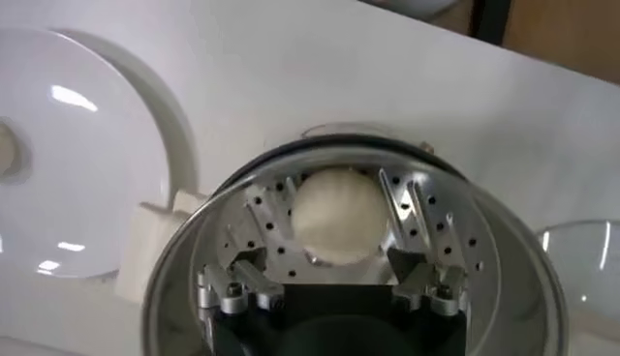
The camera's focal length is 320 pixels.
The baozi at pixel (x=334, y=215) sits 23 centimetres from the camera.
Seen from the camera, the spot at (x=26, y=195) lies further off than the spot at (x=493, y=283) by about 15 centimetres.
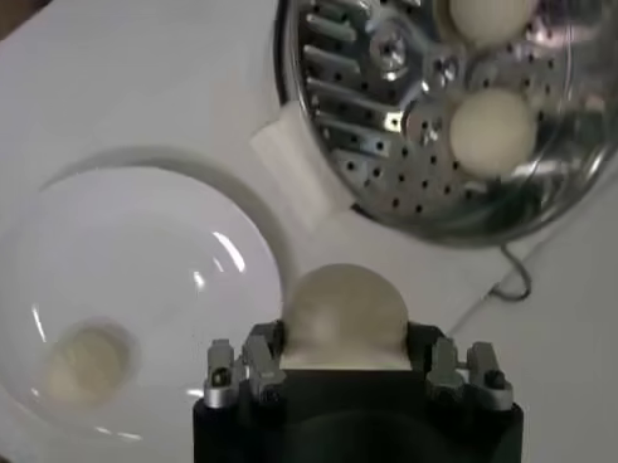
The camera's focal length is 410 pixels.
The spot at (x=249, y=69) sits 46 centimetres from the camera.
